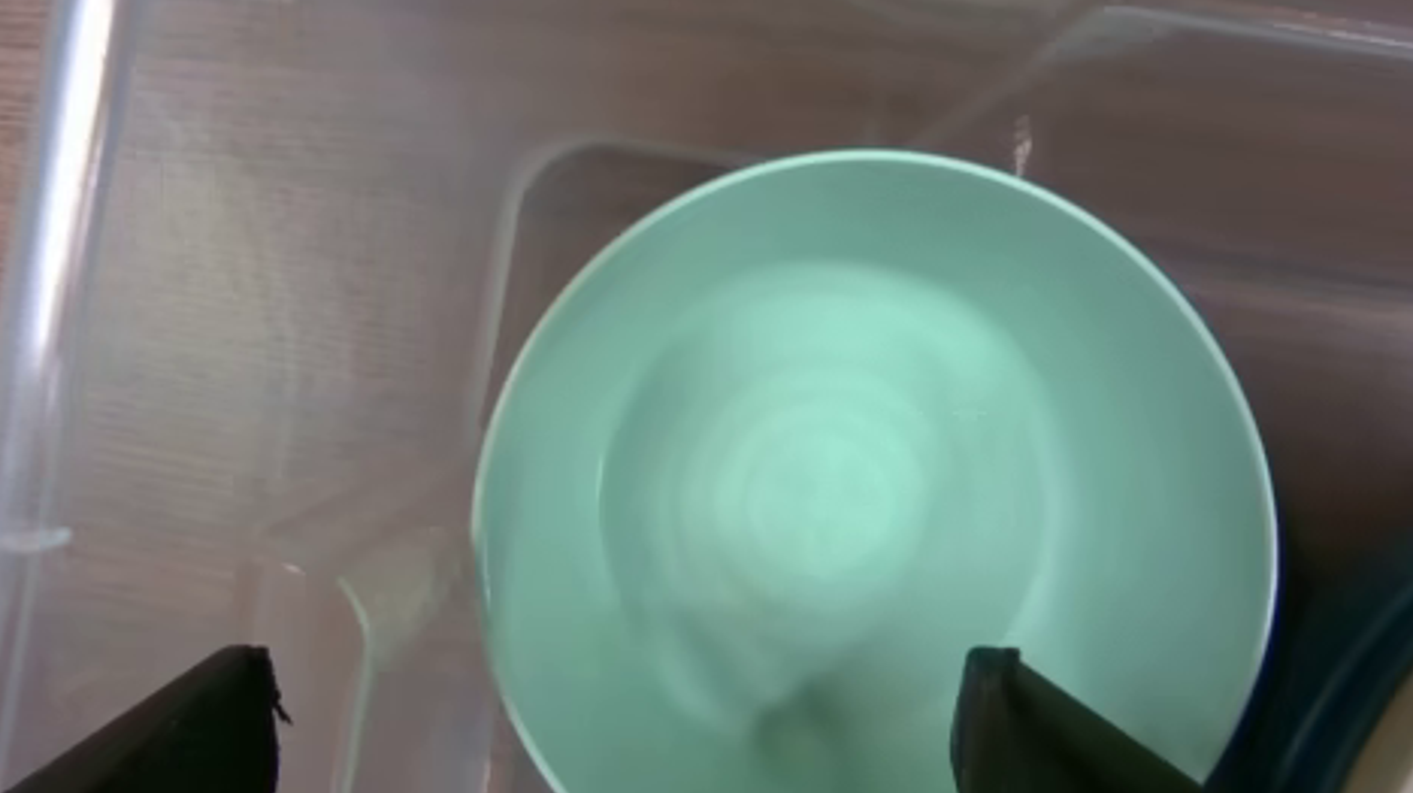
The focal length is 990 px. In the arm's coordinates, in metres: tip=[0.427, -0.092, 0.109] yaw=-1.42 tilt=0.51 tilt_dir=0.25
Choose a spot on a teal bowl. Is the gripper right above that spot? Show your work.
Teal bowl: at (872, 440)
Spot straight below the gripper: (643, 552)
Error right in the picture: about 0.043 m
Error up in the picture: about 0.021 m
Picture right, in the arm's axes = (cos(yaw), sin(yaw)) = (cos(-1.42), sin(-1.42)) = (0.150, -0.989)
Picture up, in the arm's axes = (-sin(yaw), cos(yaw)) = (0.989, 0.150)
Move = error right * picture right + error up * picture up = 0.043 * (0.150, -0.989) + 0.021 * (0.989, 0.150) = (0.027, -0.039) m
Goal = tip + move = (0.427, -0.092) + (0.027, -0.039) = (0.454, -0.131) m
Distance to move = sqrt(0.027^2 + (-0.039)^2) = 0.047 m
Lined up (within 0.02 m)? 0.047 >= 0.02, so no
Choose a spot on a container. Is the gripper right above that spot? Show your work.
Container: at (443, 22)
Spot straight below the gripper: (643, 552)
Error right in the picture: about -0.046 m
Error up in the picture: about 0.111 m
Picture right, in the arm's axes = (cos(yaw), sin(yaw)) = (cos(-1.42), sin(-1.42)) = (0.150, -0.989)
Picture up, in the arm's axes = (-sin(yaw), cos(yaw)) = (0.989, 0.150)
Move = error right * picture right + error up * picture up = -0.046 * (0.150, -0.989) + 0.111 * (0.989, 0.150) = (0.103, 0.062) m
Goal = tip + move = (0.427, -0.092) + (0.103, 0.062) = (0.530, -0.030) m
Distance to move = sqrt(0.103^2 + 0.062^2) = 0.120 m
Lined up (within 0.02 m)? 0.120 >= 0.02, so no
